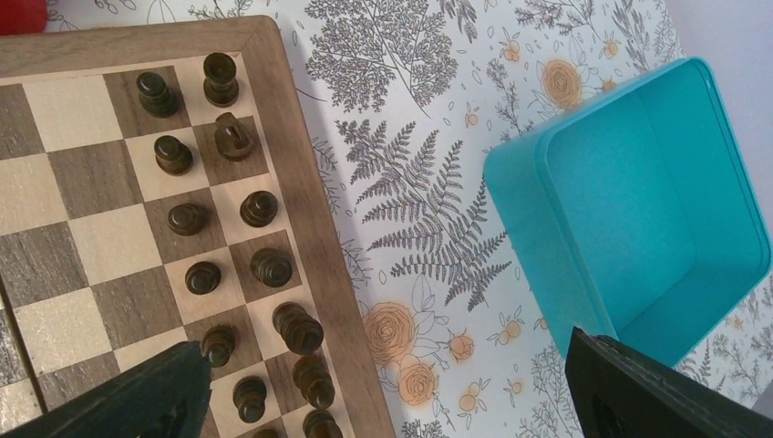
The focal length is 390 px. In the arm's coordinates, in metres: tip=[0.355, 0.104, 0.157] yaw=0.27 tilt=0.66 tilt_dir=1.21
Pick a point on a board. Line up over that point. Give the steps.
Board: at (100, 306)
Going straight down, the gripper lands at: (303, 303)
Offset right in the picture ≈ -0.091 m
Offset up in the picture ≈ 0.003 m
Picture right, in the arm's axes = (cos(yaw), sin(yaw)) = (cos(0.27), sin(0.27)) = (0.964, 0.267)
Picture up, in the arm's axes = (-sin(yaw), cos(yaw)) = (-0.267, 0.964)
Move = offset right × picture right + offset up × picture up = -0.091 × (0.964, 0.267) + 0.003 × (-0.267, 0.964) = (-0.089, -0.021) m
Target = tip + move = (0.355, 0.104) + (-0.089, -0.021) = (0.266, 0.083) m
Distance to move = √((-0.089)² + (-0.021)²) = 0.091 m
Lined up already (within 0.02 m)? 0.091 ≥ 0.02, so no
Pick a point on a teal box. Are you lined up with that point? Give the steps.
Teal box: at (621, 191)
Going straight down, the gripper lands at: (303, 303)
Offset right in the picture ≈ 0.264 m
Offset up in the picture ≈ 0.076 m
Picture right, in the arm's axes = (cos(yaw), sin(yaw)) = (cos(0.27), sin(0.27)) = (0.964, 0.267)
Picture up, in the arm's axes = (-sin(yaw), cos(yaw)) = (-0.267, 0.964)
Move = offset right × picture right + offset up × picture up = 0.264 × (0.964, 0.267) + 0.076 × (-0.267, 0.964) = (0.234, 0.144) m
Target = tip + move = (0.355, 0.104) + (0.234, 0.144) = (0.589, 0.248) m
Distance to move = √(0.234² + 0.144²) = 0.275 m
Lined up (within 0.02 m)? 0.275 ≥ 0.02, so no
